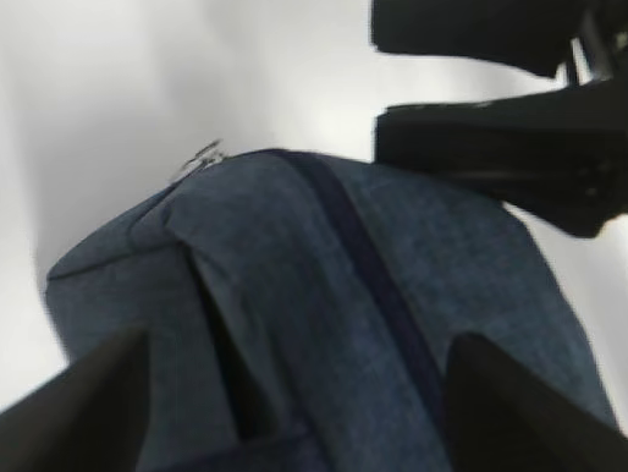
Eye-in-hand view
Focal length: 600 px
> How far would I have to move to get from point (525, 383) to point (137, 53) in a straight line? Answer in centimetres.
approx 30.5cm
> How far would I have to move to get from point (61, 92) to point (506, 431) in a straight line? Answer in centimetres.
approx 29.7cm
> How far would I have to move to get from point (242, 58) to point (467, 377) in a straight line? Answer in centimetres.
approx 30.0cm
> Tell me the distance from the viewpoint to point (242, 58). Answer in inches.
It's about 14.6in away.
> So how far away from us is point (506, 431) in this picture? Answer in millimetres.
Somewhere near 98mm.
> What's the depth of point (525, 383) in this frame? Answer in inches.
3.9in, roughly.
